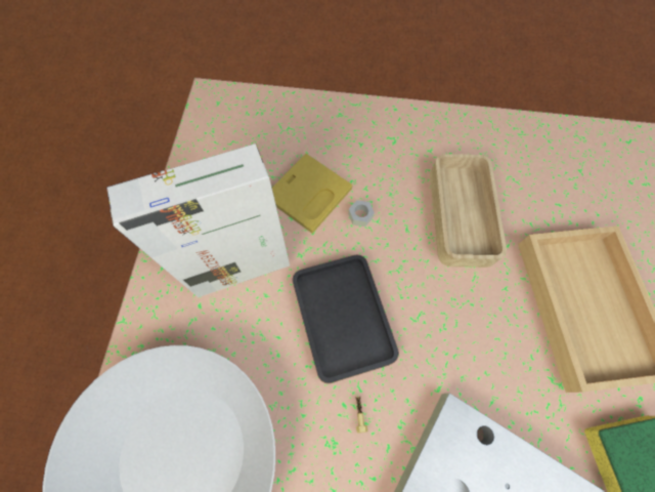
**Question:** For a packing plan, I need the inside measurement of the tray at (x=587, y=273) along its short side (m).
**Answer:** 0.089

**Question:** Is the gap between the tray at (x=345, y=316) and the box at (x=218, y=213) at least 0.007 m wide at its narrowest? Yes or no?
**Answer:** yes

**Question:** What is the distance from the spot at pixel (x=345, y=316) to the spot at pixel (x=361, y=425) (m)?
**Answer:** 0.105

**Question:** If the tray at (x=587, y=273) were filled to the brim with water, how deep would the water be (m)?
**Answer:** 0.021

